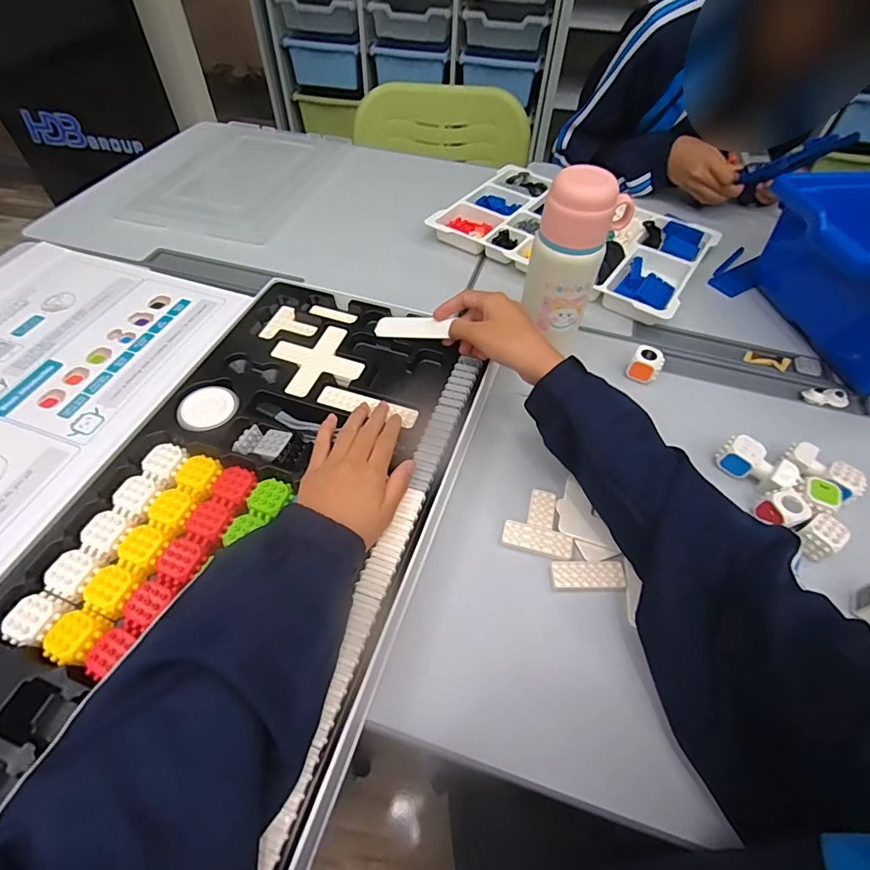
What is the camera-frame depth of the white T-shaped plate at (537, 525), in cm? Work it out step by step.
Edge pixels: (501, 541), (573, 541)
True size across the view ~ 6.9 cm
Size in the image = 573 - 501 = 72 px
Focal length ~ 470 px
Depth = focal length * true size / size in the image = 470 * 6.9 / 72 = 45.0 cm
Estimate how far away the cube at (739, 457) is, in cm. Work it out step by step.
Edge pixels: (715, 464), (770, 464)
True size across the view ~ 5.6 cm
Size in the image = 770 - 715 = 55 px
Depth = focal length * true size / size in the image = 470 * 5.6 / 55 = 47.9 cm
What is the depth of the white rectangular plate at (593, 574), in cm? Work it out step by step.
Edge pixels: (550, 575), (625, 575)
True size across the view ~ 6.6 cm
Size in the image = 625 - 550 = 75 px
Depth = focal length * true size / size in the image = 470 * 6.6 / 75 = 41.4 cm
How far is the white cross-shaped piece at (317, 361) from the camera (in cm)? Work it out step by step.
Edge pixels: (284, 389), (364, 364)
True size across the view ~ 9.0 cm
Size in the image = sqrt((364 - 284)**2 + (389 - 364)**2) = 84 px
Depth = focal length * true size / size in the image = 470 * 9.0 / 84 = 50.4 cm
